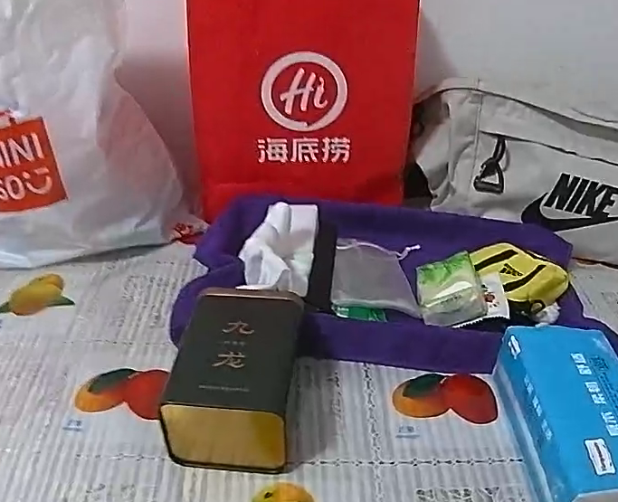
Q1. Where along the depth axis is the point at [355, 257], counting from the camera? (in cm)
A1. approximately 52.4cm

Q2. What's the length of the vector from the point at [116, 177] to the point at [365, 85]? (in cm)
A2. approximately 25.9cm

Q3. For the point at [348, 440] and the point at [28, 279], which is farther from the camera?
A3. the point at [28, 279]

